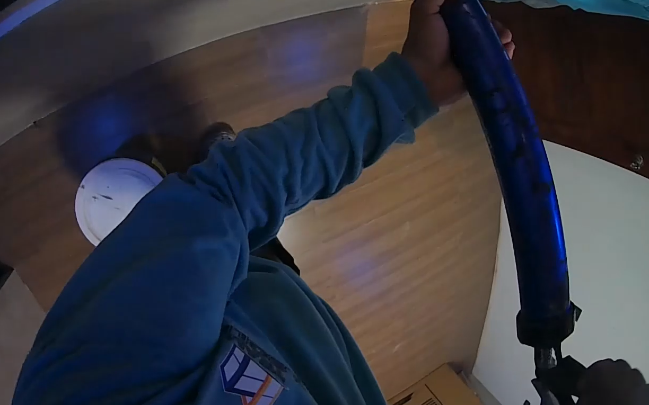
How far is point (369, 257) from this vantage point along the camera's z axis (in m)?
1.792

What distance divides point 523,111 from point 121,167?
3.189ft

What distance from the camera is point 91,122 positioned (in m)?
1.025

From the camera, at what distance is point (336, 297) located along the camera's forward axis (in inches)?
73.51

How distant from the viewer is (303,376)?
0.267 m

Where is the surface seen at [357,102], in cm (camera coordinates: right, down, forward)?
(2.9, -8.2, 26.2)

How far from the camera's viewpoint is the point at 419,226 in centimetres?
185.2

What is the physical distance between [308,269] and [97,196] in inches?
43.73

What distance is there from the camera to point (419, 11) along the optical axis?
0.802 ft

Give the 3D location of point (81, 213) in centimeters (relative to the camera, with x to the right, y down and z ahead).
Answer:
(-71.0, 3.3, 76.4)

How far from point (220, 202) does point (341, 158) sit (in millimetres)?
108

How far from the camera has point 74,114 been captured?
967mm

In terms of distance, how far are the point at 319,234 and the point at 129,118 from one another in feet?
3.338

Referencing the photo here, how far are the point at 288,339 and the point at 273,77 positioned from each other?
3.639ft

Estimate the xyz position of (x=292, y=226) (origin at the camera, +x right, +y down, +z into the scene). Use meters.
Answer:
(-0.149, 0.109, 1.496)

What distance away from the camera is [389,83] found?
0.844 ft

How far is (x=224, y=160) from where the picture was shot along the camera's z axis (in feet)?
0.867
